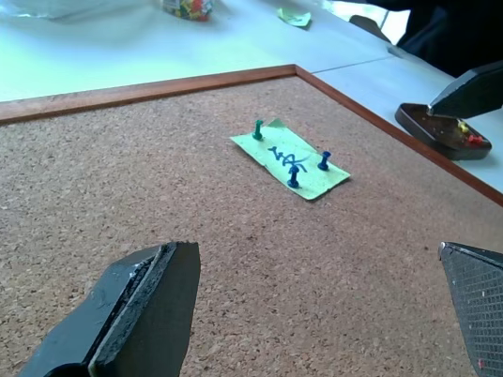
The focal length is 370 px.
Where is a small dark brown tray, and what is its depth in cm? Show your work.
Position in the image: (444, 132)
Edges: (400, 106), (484, 156)
Apparent size = sqrt((484 - 400)^2 + (156 - 106)^2) = 98 px
Physical size: about 10.3 cm
Depth = focal length * physical size / apparent size = 370 * 10.3 / 98 = 38.9 cm
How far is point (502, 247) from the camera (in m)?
0.255
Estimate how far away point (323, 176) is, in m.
0.255
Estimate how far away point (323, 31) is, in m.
0.550
